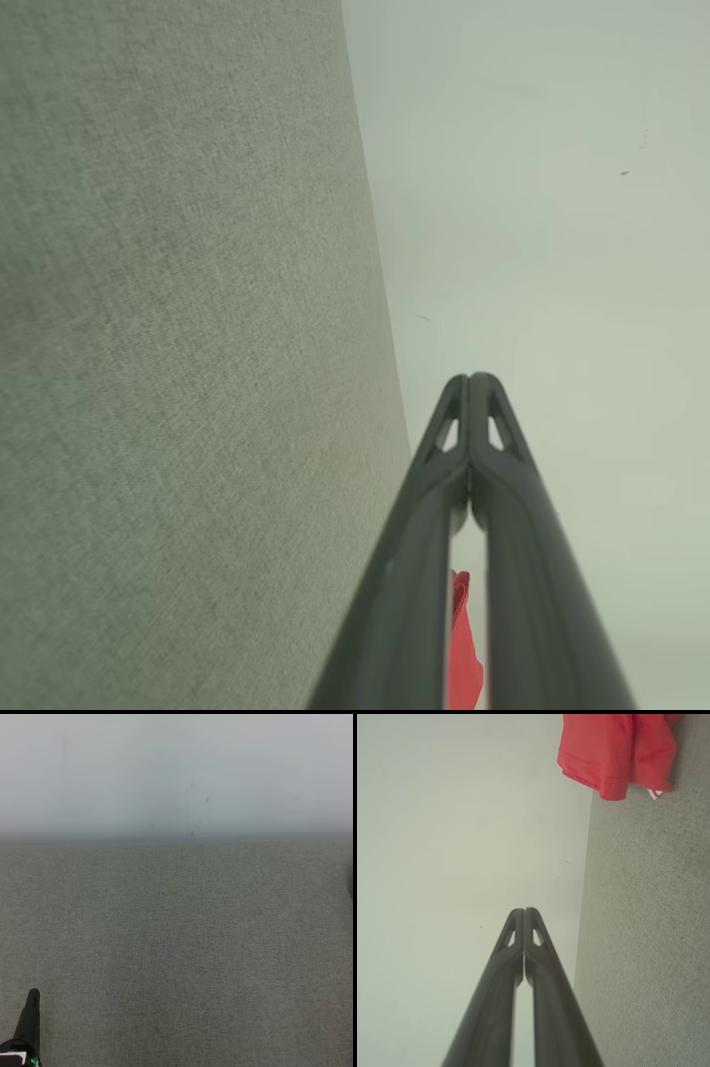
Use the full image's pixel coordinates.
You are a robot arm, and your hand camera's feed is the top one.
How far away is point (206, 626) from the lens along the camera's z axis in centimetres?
21.4

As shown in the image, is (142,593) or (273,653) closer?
(142,593)

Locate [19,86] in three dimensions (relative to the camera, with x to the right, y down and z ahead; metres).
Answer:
(-0.088, -0.071, 0.147)

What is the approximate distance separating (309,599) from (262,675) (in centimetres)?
5.5

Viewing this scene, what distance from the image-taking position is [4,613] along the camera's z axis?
140 millimetres

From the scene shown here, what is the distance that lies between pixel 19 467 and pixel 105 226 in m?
0.076

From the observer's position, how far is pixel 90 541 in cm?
16.4

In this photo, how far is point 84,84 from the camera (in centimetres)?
16.4

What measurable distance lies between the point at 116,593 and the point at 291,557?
0.126m

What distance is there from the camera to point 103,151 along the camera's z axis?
0.171 metres

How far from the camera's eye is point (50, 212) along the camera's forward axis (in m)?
0.155

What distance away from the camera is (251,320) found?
247 mm

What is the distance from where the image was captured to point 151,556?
7.37 inches

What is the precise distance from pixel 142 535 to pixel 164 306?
82 mm

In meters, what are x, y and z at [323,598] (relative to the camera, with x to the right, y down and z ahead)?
(-0.021, 0.169, 0.335)

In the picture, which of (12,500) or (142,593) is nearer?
(12,500)

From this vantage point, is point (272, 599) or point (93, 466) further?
point (272, 599)
